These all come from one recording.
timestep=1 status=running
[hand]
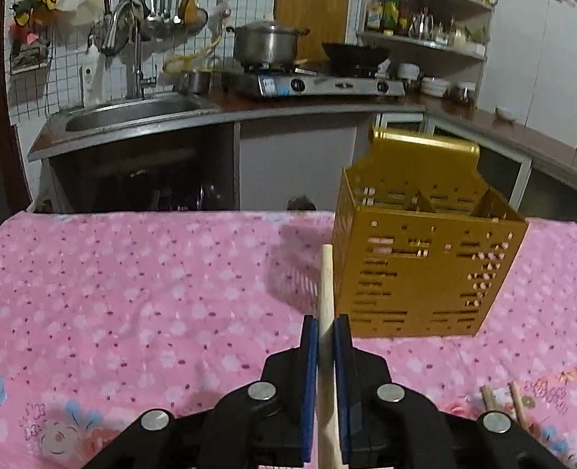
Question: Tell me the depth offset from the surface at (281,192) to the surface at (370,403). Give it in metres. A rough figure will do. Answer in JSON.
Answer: {"estimate_m": -1.2}

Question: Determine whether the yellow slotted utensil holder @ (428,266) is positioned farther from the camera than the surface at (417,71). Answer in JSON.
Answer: {"estimate": false}

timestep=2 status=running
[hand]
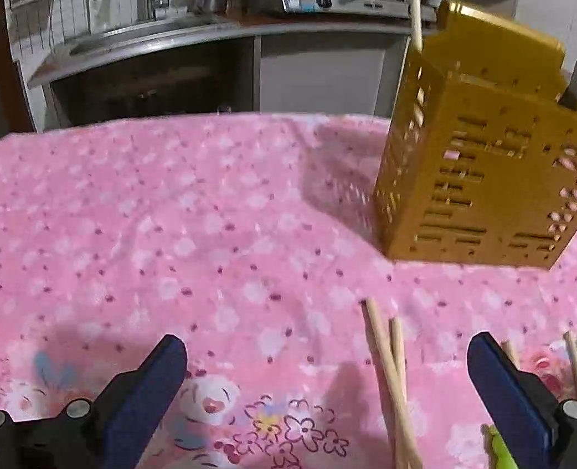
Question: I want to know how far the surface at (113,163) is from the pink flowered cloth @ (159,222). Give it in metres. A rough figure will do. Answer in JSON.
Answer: {"estimate_m": 0.1}

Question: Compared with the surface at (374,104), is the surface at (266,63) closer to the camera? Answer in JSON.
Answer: {"estimate": true}

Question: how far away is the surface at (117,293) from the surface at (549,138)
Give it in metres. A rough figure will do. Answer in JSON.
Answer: {"estimate_m": 0.3}

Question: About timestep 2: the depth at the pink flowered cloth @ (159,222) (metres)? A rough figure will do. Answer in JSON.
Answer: {"estimate_m": 0.2}

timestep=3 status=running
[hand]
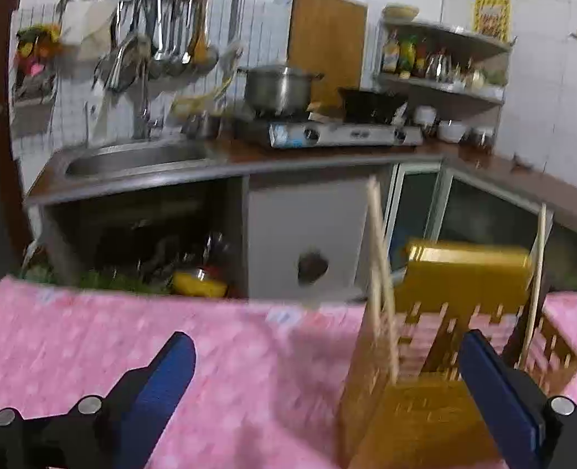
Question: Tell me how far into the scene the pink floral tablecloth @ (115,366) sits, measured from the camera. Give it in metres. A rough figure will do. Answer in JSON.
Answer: {"estimate_m": 0.3}

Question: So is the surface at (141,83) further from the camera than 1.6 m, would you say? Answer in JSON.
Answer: {"estimate": false}

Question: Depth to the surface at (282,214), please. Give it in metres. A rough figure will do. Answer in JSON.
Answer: {"estimate_m": 1.1}

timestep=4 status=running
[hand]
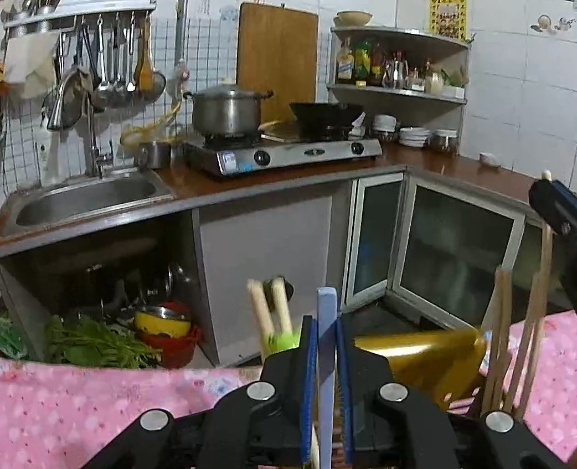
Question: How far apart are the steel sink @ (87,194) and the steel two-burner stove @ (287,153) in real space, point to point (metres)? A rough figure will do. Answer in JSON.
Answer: {"estimate_m": 0.7}

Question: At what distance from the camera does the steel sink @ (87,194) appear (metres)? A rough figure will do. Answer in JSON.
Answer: {"estimate_m": 0.9}

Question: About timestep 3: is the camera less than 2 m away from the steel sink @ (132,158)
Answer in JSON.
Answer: {"estimate": true}

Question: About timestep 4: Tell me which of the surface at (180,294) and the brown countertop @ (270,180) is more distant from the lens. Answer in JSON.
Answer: {"estimate": "surface at (180,294)"}

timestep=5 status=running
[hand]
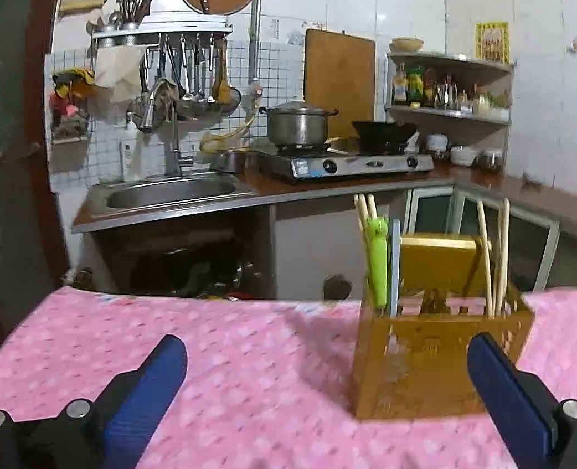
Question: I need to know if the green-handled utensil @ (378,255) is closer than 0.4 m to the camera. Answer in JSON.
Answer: {"estimate": true}

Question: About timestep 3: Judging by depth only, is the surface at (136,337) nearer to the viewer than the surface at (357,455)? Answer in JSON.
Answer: {"estimate": false}

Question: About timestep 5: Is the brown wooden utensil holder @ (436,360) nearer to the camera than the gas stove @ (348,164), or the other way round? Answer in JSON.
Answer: {"estimate": "brown wooden utensil holder"}

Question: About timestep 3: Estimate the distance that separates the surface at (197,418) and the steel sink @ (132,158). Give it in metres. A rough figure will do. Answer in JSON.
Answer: {"estimate_m": 0.9}

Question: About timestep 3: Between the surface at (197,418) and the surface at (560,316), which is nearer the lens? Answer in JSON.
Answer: {"estimate": "surface at (197,418)"}

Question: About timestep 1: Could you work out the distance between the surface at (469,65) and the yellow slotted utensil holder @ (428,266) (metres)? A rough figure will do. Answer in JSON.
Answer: {"estimate_m": 1.9}

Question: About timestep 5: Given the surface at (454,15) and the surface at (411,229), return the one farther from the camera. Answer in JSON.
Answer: {"estimate": "surface at (454,15)"}

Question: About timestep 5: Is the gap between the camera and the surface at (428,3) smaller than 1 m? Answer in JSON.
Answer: {"estimate": false}

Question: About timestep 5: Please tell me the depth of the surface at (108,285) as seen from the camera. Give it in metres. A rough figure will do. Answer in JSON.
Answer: {"estimate_m": 1.0}

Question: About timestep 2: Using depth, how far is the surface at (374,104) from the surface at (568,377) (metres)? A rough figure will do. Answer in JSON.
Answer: {"estimate_m": 1.3}

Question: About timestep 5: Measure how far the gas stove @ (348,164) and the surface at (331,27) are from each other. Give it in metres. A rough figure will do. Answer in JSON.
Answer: {"estimate_m": 0.9}

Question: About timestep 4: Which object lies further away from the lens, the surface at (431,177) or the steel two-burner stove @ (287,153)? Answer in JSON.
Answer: {"estimate": "surface at (431,177)"}

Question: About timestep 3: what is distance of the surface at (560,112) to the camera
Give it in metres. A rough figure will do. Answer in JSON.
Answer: {"estimate_m": 1.2}

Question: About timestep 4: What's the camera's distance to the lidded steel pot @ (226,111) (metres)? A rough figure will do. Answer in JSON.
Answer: {"estimate_m": 1.1}

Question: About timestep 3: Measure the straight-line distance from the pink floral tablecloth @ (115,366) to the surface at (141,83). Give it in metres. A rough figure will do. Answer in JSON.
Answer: {"estimate_m": 1.1}

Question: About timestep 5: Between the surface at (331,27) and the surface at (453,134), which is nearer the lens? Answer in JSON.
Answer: {"estimate": "surface at (331,27)"}

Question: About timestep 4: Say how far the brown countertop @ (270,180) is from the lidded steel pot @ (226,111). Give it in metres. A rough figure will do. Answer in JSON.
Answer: {"estimate_m": 0.3}

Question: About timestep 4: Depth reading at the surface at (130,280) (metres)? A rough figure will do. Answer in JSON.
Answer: {"estimate_m": 1.2}

